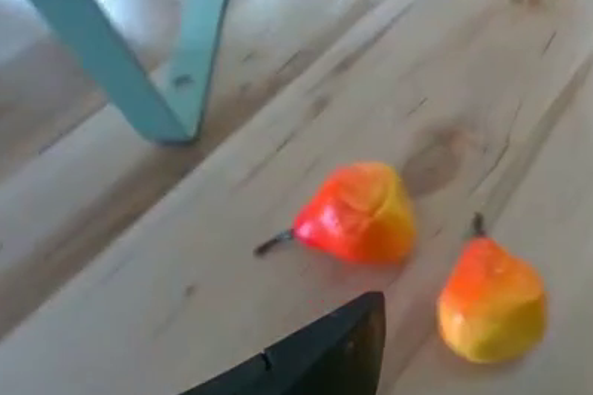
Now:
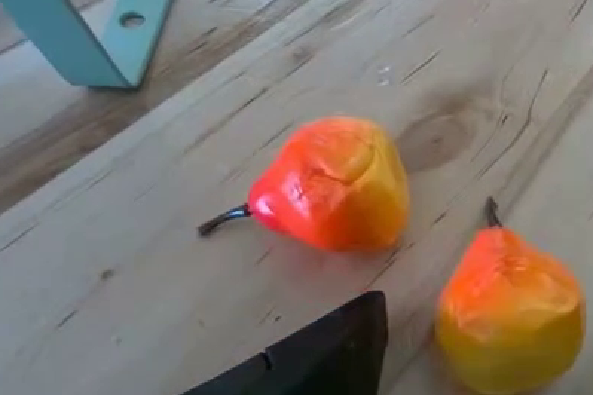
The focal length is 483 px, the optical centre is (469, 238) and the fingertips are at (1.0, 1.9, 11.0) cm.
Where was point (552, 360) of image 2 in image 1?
[525, 334]
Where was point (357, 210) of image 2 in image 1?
[377, 233]
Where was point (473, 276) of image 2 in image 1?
[465, 277]
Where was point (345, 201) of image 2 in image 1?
[368, 228]
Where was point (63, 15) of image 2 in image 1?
[136, 79]
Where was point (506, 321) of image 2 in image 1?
[490, 308]
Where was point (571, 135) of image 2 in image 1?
[541, 159]
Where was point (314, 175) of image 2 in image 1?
[344, 210]
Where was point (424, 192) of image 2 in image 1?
[424, 212]
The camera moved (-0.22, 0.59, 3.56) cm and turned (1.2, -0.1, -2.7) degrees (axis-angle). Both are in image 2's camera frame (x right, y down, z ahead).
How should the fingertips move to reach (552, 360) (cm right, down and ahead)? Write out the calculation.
Same point in image 1: (525, 334)
Lens distortion: small
Corrected for the turn = (525, 334) rotated by (-1.2, 0.1, 2.7) degrees = (521, 347)
Disparity in x = 521 - 552 = -31 px
Pixels from centre = 521 - 469 = 52 px
Depth = (focal length * move right - pixels from centre * move ahead) / disparity = (483 * (-0.22) - 52 * 3.56) / (-31) = (-106.26 - 185.12) / (-31) = -291.38 / (-31) = 9.4 cm
Right of the camera = (x - centre x) * depth / focal length = (552 - 469) * 9.4 / 483 = 1.6 cm
Down from the camera = (y - centre y) * depth / focal length = (360 - 238) * 9.4 / 483 = 2.4 cm
Offset = (right, down, depth) - fingertips = (1.6, 2.4, 9.4) - (1.0, 1.9, 11.0) = (0.6, 0.5, -1.6) cm
Between the fingers? yes
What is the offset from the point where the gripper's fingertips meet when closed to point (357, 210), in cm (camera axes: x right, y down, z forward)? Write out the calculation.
Same point in image 1: (377, 233)
Lens distortion: small
Corrected for the turn = (377, 233) rotated by (-1.2, 0.1, 2.7) degrees = (378, 239)
Disparity in y = 239 - 210 = 29 px
Pixels from centre = 239 - 238 = 1 px
Depth = (focal length * move down - pixels from centre * move ahead) / disparity = (483 * 0.59 - 1 * 3.56) / 29 = (284.97 - 3.56) / 29 = 281.41 / 29 = 9.7 cm
Right of the camera = (x - centre x) * depth / focal length = (357 - 469) * 9.7 / 483 = -2.2 cm
Down from the camera = (y - centre y) * depth / focal length = (210 - 238) * 9.7 / 483 = -0.6 cm
Offset = (right, down, depth) - fingertips = (-2.2, -0.6, 9.7) - (1.0, 1.9, 11.0) = (-3.2, -2.5, -1.3) cm
Between the fingers? no
